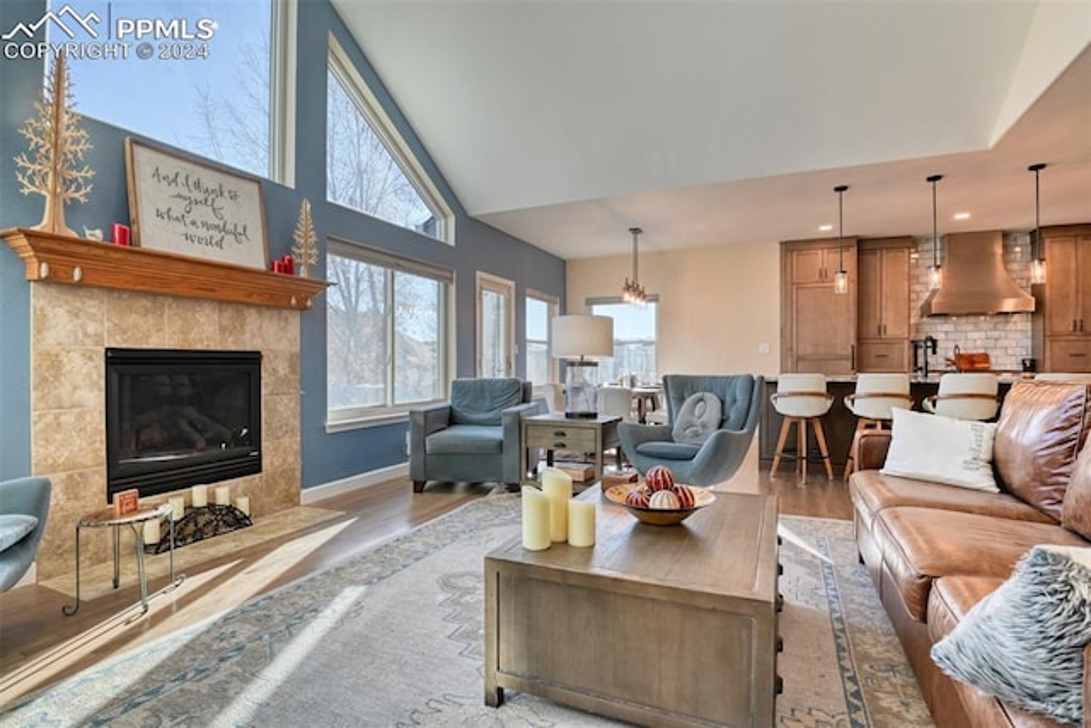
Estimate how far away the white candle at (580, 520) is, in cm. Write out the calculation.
Edges: (583, 500), (581, 547)
Physical span ≈ 14.5 cm
Span in the image = √((583 − 581)² + (547 − 500)²) = 47 px
Focal length ≈ 540 px
Depth = focal length × physical span / span in the image = 540 × 14.5 / 47 = 166.6 cm
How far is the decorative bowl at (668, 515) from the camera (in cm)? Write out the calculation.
Edges: (604, 494), (715, 500)
Physical span ≈ 37.1 cm
Span in the image = √((715 − 604)² + (500 − 494)²) = 111 px
Depth = focal length × physical span / span in the image = 540 × 37.1 / 111 = 180.5 cm
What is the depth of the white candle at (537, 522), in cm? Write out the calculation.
Edges: (535, 487), (535, 551)
Physical span ≈ 19.2 cm
Span in the image = 551 − 487 = 64 px
Depth = focal length × physical span / span in the image = 540 × 19.2 / 64 = 162.0 cm
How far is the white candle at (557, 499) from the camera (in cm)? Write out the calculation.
Edges: (556, 468), (556, 543)
Physical span ≈ 23.7 cm
Span in the image = 543 − 468 = 75 px
Depth = focal length × physical span / span in the image = 540 × 23.7 / 75 = 170.6 cm
